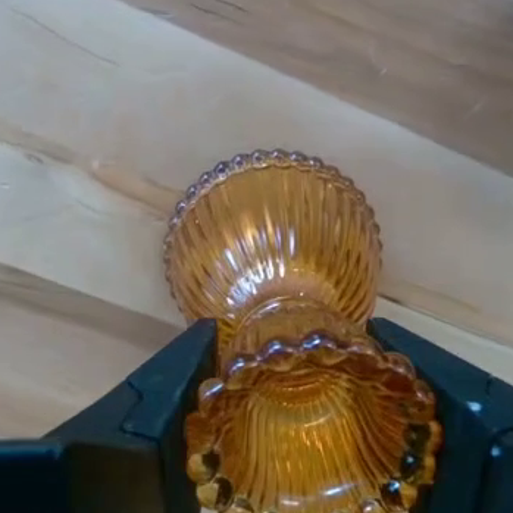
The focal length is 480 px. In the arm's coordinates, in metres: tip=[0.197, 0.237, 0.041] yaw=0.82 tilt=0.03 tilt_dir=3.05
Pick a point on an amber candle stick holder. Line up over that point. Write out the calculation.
Amber candle stick holder: pixel (275, 247)
Spot straight below the gripper: (298, 336)
Offset right in the image ≈ -0.004 m
Offset up in the image ≈ 0.015 m
Image right, in the arm's axes = (cos(yaw), sin(yaw)) = (cos(0.82), sin(0.82)) = (0.682, 0.731)
Image up, in the arm's axes = (-sin(yaw), cos(yaw)) = (-0.731, 0.682)
Move = offset right · image right + offset up · image up = -0.004 · (0.682, 0.731) + 0.015 · (-0.731, 0.682) = (-0.014, 0.007) m
New position = tip + move = (0.197, 0.237) + (-0.014, 0.007) = (0.183, 0.244) m
Length of the move = √((-0.014)² + 0.007²) = 0.016 m
Lined up to begin with (within 0.02 m)? 0.016 < 0.02, so yes
